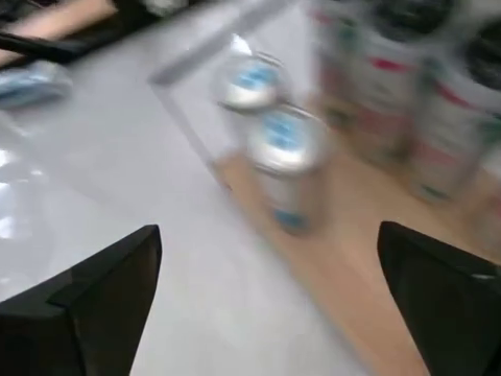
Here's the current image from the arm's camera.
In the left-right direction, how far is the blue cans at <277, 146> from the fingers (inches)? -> 0.6 in to the right
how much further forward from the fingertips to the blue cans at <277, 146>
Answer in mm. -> 116 mm
